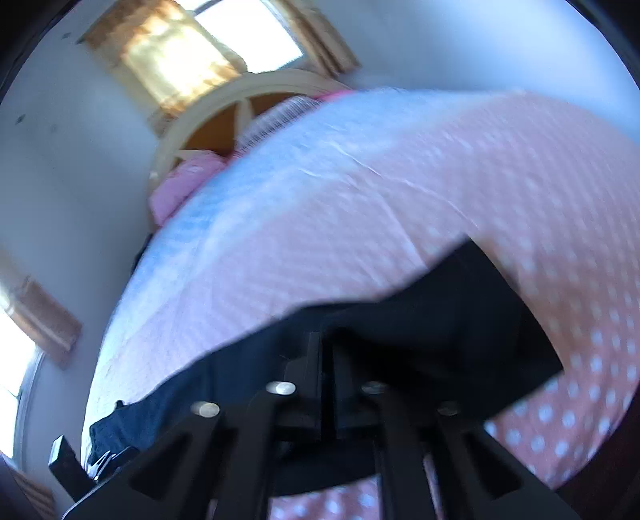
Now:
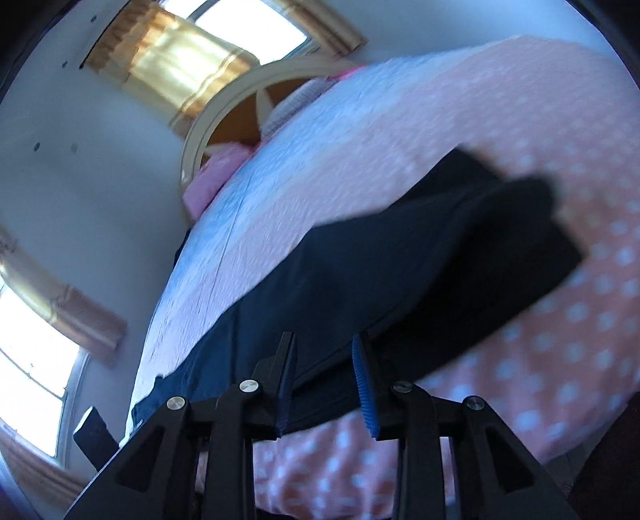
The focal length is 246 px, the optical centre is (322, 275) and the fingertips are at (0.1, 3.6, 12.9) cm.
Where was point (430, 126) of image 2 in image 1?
[432, 192]
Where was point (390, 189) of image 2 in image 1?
[386, 266]
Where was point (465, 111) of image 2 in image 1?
[471, 184]
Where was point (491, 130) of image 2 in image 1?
[498, 217]
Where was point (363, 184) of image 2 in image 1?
[354, 248]
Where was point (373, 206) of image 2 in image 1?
[368, 282]
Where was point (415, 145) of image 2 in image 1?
[416, 213]
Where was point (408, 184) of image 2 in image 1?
[407, 265]
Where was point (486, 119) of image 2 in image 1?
[494, 201]
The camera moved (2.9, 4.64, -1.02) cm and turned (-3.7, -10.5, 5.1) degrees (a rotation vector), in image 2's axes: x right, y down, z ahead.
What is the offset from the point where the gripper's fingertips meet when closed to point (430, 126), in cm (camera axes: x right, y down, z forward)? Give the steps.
Same point in image 1: (432, 192)
Lens distortion: too large to triangulate
Depth ≈ 20.5 cm
Right of the camera ≈ 11.3 cm
Down from the camera ≈ -15.6 cm
From the fingertips = (right, down, depth) - fingertips = (11.3, -15.6, 20.5) - (0.1, 3.6, 12.9) = (11.2, -19.2, 7.6) cm
Would the fingertips close on that exact spot? no
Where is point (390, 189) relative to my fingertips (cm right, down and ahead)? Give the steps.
Same point in image 1: (386, 266)
Lens distortion: too large to triangulate
Depth ≈ 19.3 cm
Right of the camera ≈ 5.7 cm
Down from the camera ≈ -7.2 cm
From the fingertips = (right, down, depth) - fingertips = (5.7, -7.2, 19.3) - (0.1, 3.6, 12.9) = (5.6, -10.8, 6.4) cm
Would the fingertips close on that exact spot? no
